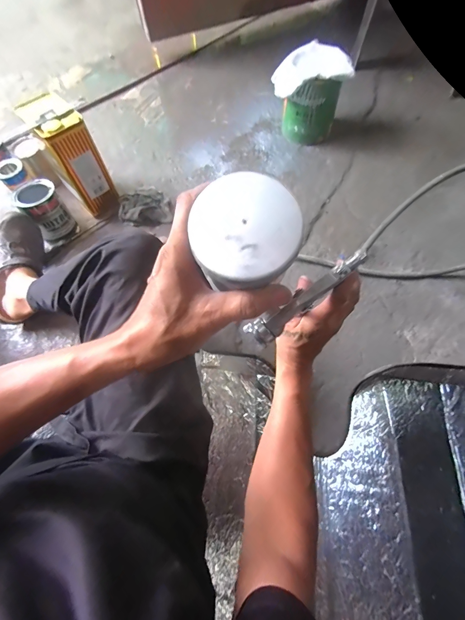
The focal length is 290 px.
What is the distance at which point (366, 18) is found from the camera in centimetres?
104.5

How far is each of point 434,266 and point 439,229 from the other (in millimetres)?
114

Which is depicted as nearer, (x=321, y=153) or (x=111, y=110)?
(x=321, y=153)

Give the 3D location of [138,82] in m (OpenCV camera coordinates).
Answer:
(-0.371, -0.898, 1.155)

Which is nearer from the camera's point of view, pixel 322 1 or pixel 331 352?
pixel 331 352

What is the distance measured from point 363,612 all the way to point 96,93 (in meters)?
1.616

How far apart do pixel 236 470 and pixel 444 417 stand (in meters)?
0.412

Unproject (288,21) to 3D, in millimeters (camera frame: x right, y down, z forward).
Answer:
(259, -1321, 1341)

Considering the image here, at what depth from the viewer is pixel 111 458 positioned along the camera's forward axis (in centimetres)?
39.7

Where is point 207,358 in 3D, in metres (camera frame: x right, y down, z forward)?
(-0.053, 0.105, 0.630)

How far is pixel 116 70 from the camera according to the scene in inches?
47.37

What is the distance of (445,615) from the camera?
463 millimetres

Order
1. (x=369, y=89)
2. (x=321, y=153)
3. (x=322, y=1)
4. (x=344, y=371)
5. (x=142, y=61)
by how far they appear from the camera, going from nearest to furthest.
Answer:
(x=344, y=371)
(x=321, y=153)
(x=369, y=89)
(x=142, y=61)
(x=322, y=1)

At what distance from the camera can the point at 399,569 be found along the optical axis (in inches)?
17.45

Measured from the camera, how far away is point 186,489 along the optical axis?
1.423 ft

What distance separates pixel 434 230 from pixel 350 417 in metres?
0.543

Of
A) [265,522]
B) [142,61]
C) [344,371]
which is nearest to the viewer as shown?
[265,522]

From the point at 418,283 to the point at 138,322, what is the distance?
2.321ft

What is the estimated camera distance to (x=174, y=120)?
1.069 m

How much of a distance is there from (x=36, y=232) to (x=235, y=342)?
56.0 cm

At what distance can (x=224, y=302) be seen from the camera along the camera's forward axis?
221mm

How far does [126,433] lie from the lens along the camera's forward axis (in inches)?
16.60

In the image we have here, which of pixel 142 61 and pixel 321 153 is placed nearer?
pixel 321 153
